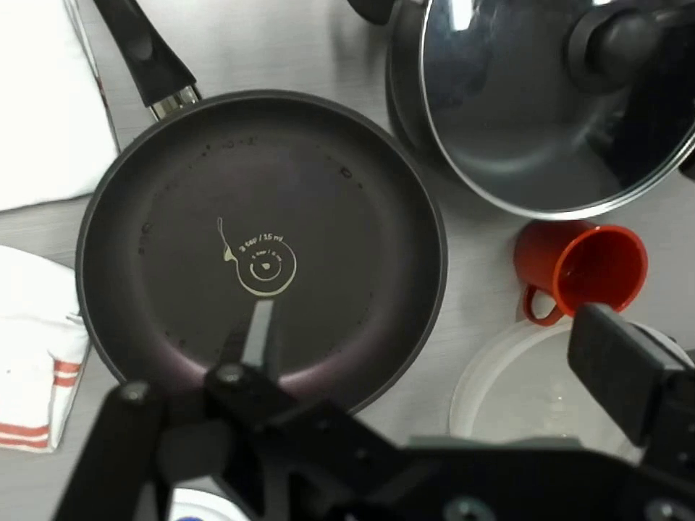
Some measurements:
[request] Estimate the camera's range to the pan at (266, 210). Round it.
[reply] 48 cm
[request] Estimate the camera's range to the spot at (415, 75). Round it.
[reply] 36 cm
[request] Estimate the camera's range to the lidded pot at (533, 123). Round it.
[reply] 47 cm
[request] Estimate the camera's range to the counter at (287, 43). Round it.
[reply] 44 cm
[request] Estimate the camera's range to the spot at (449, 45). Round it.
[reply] 40 cm
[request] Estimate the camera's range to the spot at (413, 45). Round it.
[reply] 36 cm
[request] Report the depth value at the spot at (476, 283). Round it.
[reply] 54 cm
